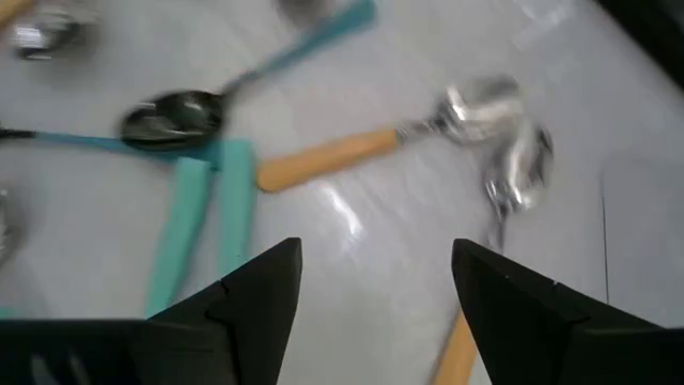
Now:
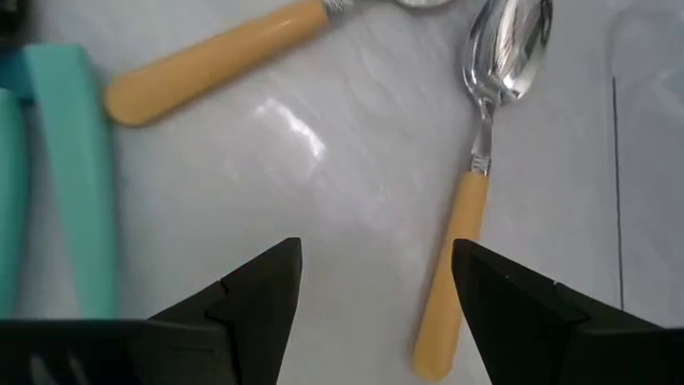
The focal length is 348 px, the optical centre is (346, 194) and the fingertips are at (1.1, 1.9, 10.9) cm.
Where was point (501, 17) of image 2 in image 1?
[515, 152]
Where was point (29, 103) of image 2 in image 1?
[215, 169]
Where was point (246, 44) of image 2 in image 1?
[344, 151]
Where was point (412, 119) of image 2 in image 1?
[447, 214]
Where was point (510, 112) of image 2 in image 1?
[520, 219]
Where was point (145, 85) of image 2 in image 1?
[280, 168]
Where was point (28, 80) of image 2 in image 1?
[217, 157]
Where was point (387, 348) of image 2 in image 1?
out of view
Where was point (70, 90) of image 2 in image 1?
[239, 165]
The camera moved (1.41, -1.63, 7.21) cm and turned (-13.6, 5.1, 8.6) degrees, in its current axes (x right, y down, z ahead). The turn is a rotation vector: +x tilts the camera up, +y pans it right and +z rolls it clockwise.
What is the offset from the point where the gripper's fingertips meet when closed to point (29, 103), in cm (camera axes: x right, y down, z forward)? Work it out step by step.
Same point in image 1: (215, 169)
Lens distortion: small
Corrected for the turn = (215, 169) rotated by (13.6, -5.1, -8.6) degrees = (163, 105)
Parallax in x = 163 - 29 = 134 px
Pixels from centre = 163 - 346 = -183 px
Depth = (focal length * move right - pixels from centre * move ahead) / parallax = (348 * 1.41 - (-183) * 7.21) / 134 = (490.68 - (-1319.43)) / 134 = 1810.11 / 134 = 13.5 cm
Right of the camera ≈ -12.5 cm
Down from the camera ≈ -3.6 cm
From the fingertips = (right, down, depth) - fingertips = (-12.5, -3.6, 13.5) - (1.1, 1.9, 10.9) = (-13.6, -5.5, 2.6) cm
Is that point where the fingertips would close? no
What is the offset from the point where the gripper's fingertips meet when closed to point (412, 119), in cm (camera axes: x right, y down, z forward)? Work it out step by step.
Same point in image 1: (447, 214)
Lens distortion: small
Corrected for the turn = (447, 214) rotated by (13.6, -5.1, -8.6) degrees = (411, 118)
Parallax in x = 411 - 412 = -1 px, too small to triangulate
Depth by eye ≈ 17.1 cm
Right of the camera = (x - centre x) * depth / focal length = (412 - 346) * 17.1 / 348 = 3.2 cm
Down from the camera = (y - centre y) * depth / focal length = (119 - 194) * 17.1 / 348 = -3.7 cm
From the fingertips = (right, down, depth) - fingertips = (3.2, -3.7, 17.1) - (1.1, 1.9, 10.9) = (2.1, -5.6, 6.2) cm
Is that point where the fingertips would close? no
